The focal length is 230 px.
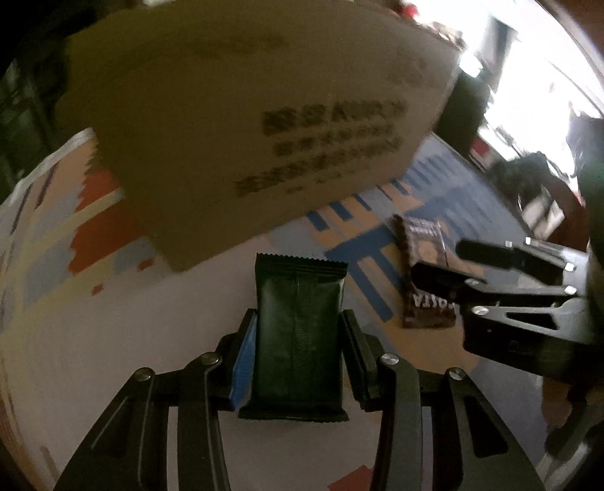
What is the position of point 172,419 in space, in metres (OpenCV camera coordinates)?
(-0.075, 0.097, 0.097)

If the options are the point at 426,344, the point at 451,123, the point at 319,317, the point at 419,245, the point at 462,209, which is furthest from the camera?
the point at 451,123

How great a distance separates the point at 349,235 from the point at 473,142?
0.61m

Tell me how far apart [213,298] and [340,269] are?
82 millimetres

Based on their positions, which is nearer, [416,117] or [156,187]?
[156,187]

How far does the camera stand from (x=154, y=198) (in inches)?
3.32

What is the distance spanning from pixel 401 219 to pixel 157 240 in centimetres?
17.8

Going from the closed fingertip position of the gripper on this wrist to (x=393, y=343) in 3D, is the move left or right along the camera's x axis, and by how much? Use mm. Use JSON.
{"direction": "right", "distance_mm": 62}

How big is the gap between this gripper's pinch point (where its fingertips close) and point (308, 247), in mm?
54

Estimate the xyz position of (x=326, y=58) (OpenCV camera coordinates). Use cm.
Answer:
(1.1, -8.2, 6.9)

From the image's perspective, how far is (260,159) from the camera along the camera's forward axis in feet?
0.34

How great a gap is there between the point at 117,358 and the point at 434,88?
291 millimetres

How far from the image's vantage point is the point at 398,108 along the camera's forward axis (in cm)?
11.8

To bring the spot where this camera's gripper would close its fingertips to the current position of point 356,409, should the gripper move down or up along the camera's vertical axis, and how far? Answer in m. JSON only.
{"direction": "down", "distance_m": 0.056}

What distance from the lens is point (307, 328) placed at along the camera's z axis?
0.11 metres

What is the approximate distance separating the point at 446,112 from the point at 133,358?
79.4 centimetres

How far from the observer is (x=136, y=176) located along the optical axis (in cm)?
7.1

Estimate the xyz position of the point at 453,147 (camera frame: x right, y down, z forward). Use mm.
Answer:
(446, -315, 504)

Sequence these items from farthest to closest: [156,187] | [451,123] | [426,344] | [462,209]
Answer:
[451,123] → [462,209] → [426,344] → [156,187]

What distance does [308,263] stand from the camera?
12.4cm

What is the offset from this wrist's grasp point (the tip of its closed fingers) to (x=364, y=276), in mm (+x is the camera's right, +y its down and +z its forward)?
(46, -21, 27)

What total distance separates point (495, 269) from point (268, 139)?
9.36 inches

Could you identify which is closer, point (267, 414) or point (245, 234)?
point (267, 414)

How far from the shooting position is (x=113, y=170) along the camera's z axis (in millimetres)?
61

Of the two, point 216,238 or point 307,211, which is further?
point 307,211

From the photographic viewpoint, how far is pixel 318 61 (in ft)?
0.23

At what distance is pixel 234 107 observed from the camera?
72mm
